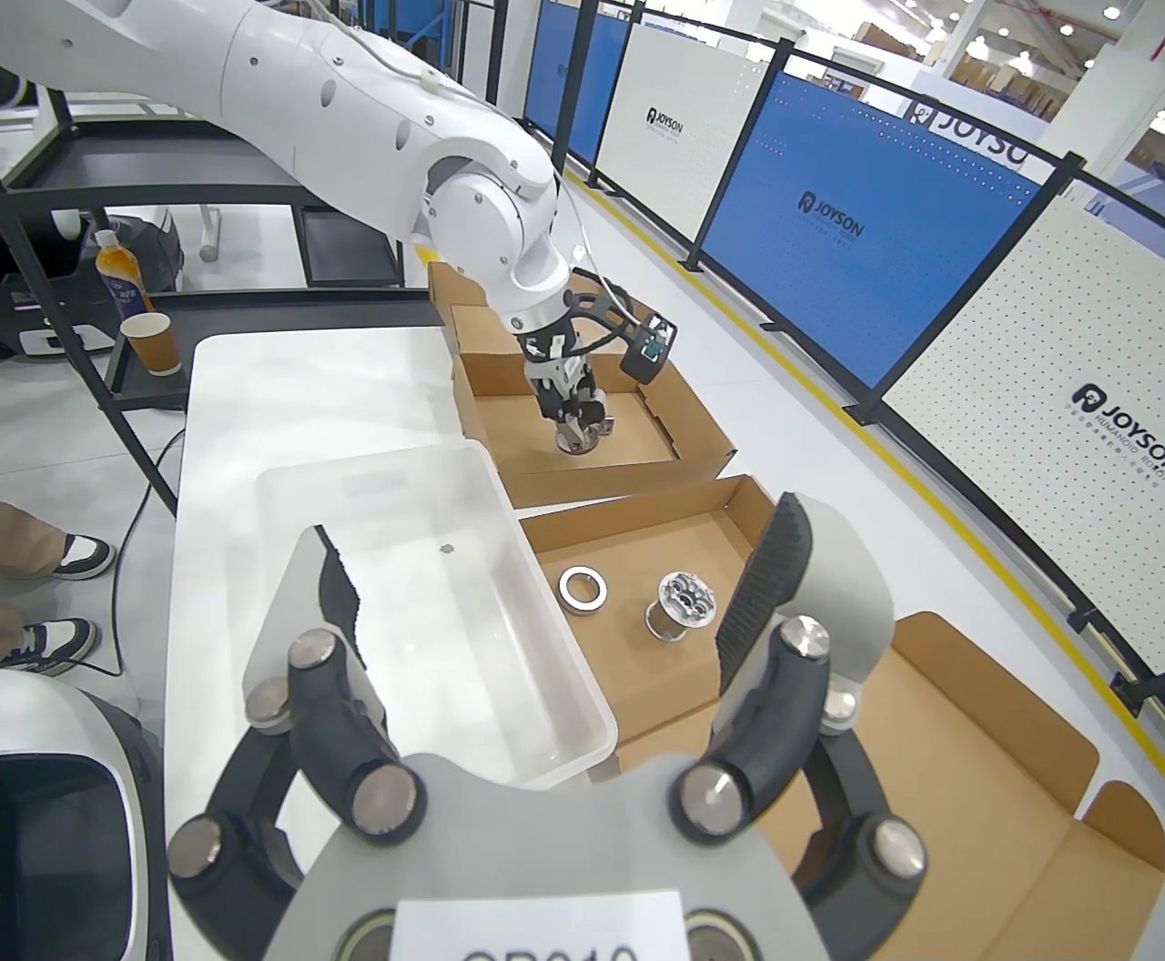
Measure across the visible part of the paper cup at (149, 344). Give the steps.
Real size ≈ 9.5 cm
Edge pixels: (142, 313), (158, 376)
Size in pixels = √((158 - 142)² + (376 - 313)²) = 65 px
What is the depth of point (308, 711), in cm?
6.7
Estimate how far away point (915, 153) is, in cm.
100.6
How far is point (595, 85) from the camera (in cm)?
172.9
